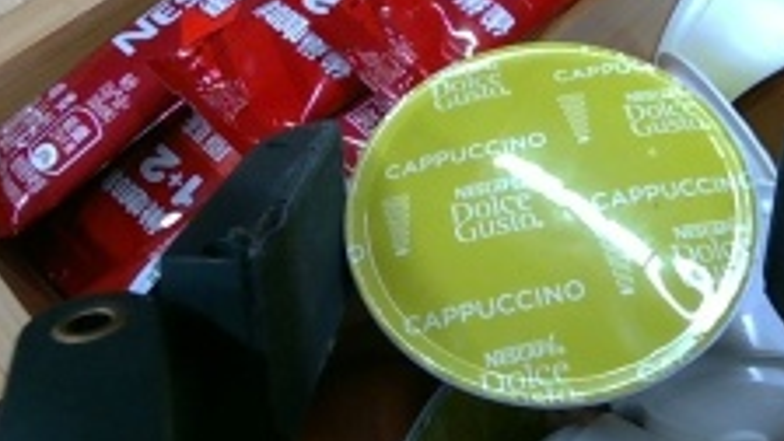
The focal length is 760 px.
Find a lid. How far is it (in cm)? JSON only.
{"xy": [551, 197], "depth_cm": 8.4}
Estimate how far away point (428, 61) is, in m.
0.12
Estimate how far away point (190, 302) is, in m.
0.07
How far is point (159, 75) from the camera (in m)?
0.12
